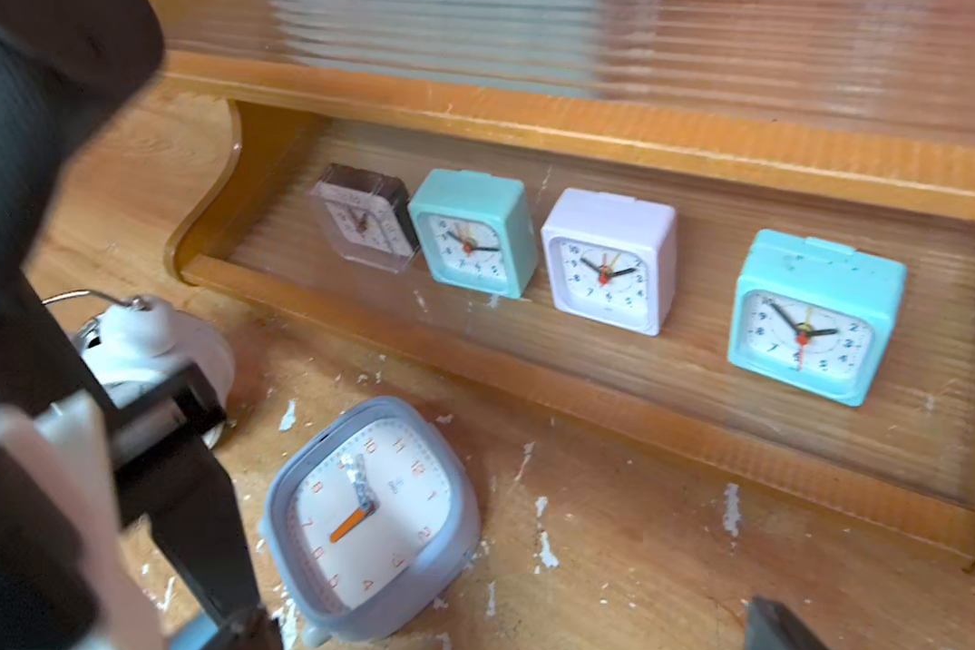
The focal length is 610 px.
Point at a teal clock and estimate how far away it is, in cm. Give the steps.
Pixel: (820, 295)
Edges: (789, 384), (836, 243)
Apparent size = √((836 - 789)² + (384 - 243)²) = 149 px
Real size ≈ 6.5 cm
Distance = focal length × real size / apparent size = 610 × 6.5 / 149 = 26.6 cm
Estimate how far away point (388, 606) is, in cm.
27.0
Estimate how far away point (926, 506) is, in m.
0.25
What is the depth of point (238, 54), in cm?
31.5
